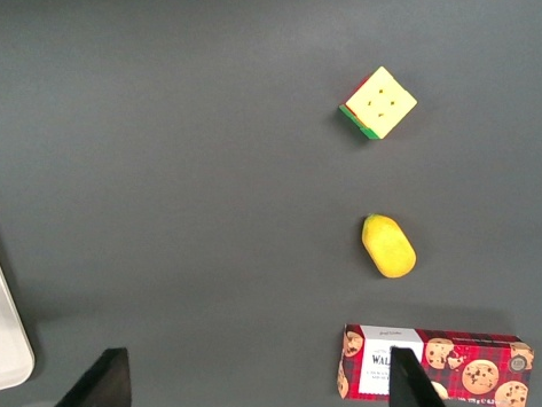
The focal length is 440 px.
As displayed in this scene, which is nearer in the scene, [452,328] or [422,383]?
[422,383]

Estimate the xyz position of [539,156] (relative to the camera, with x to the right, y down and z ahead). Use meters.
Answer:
(0.336, -0.059, 0.540)

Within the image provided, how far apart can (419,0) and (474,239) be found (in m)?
0.30

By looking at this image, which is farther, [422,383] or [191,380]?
[191,380]

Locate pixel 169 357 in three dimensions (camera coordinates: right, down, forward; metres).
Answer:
(-0.133, 0.201, 0.577)

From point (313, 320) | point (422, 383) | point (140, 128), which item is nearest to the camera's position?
point (422, 383)

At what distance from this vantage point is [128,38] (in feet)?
1.68

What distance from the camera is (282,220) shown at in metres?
0.55

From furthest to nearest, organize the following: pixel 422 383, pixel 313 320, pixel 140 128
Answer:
pixel 313 320 > pixel 140 128 > pixel 422 383

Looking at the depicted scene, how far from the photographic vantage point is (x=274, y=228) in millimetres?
551

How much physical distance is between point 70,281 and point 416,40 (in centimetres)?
51.6

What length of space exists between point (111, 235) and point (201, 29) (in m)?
0.27

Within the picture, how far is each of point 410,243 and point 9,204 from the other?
0.50 m

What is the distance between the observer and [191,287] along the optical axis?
0.56 m

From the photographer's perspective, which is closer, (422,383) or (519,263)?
(422,383)

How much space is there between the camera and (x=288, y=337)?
57.5 centimetres

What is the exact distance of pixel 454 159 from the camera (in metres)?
0.54

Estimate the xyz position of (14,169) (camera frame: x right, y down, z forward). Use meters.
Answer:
(-0.308, -0.041, 0.536)

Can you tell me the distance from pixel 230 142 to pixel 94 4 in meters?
0.22

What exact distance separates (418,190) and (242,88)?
0.819 ft

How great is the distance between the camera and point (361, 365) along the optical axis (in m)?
0.54

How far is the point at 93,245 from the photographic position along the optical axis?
0.55 metres

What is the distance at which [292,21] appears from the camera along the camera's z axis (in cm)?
51.2
